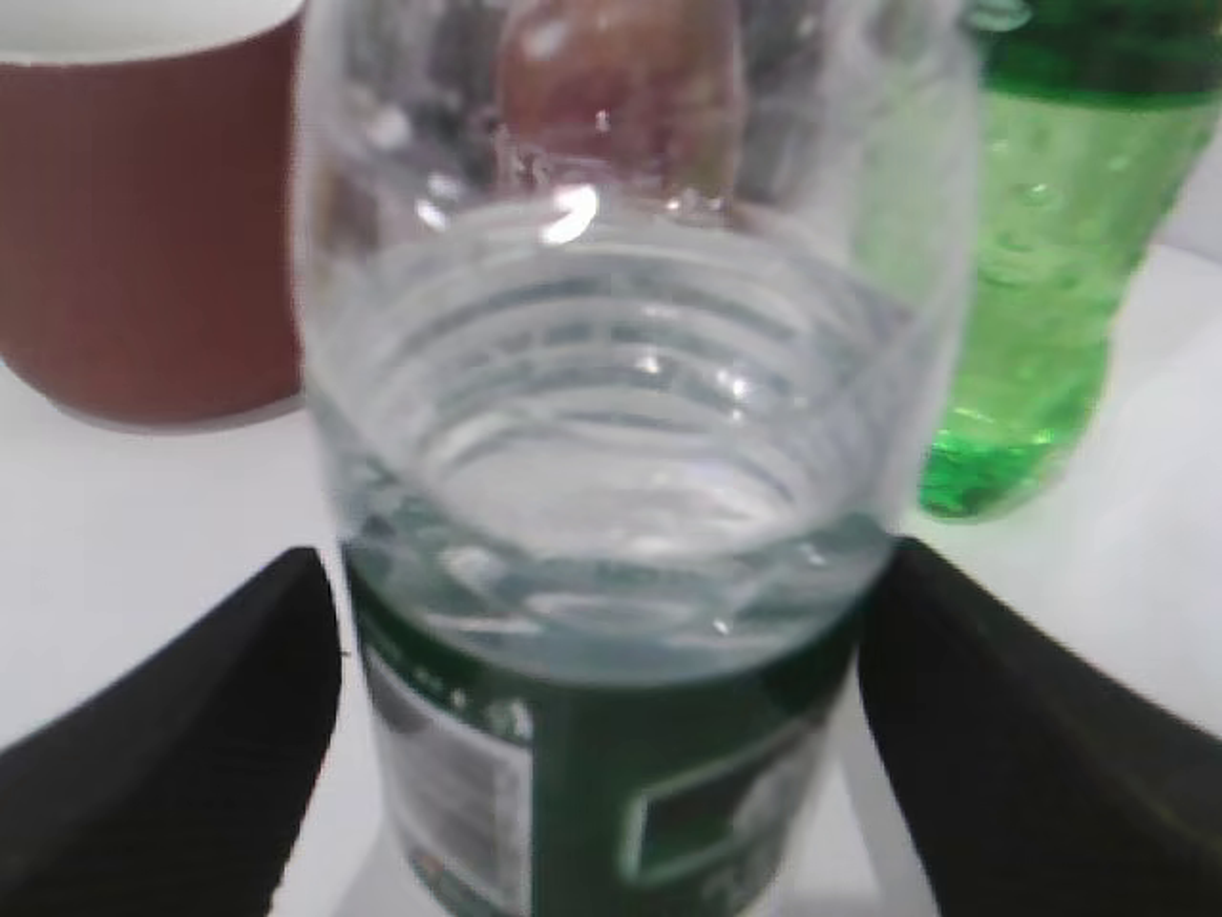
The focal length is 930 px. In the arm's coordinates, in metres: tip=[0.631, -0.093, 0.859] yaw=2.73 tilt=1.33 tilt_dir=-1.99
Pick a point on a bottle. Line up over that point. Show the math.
Bottle: at (1100, 106)
Spot straight below the gripper: (602, 771)
Gap right in the image ~ 0.075 m
Gap up in the image ~ 0.062 m
Image right, in the arm's axes = (cos(yaw), sin(yaw)) = (cos(2.73), sin(2.73)) = (-0.916, 0.400)
Image up, in the arm's axes = (-sin(yaw), cos(yaw)) = (-0.400, -0.916)
Move = gap right * image right + gap up * image up = 0.075 * (-0.916, 0.400) + 0.062 * (-0.400, -0.916) = (-0.093, -0.027) m
Goal = tip + move = (0.631, -0.093) + (-0.093, -0.027) = (0.538, -0.120) m
Length of the move = sqrt((-0.093)**2 + (-0.027)**2) = 0.097 m
Lined up before the move (within 0.02 m)? 0.097 >= 0.02, so no
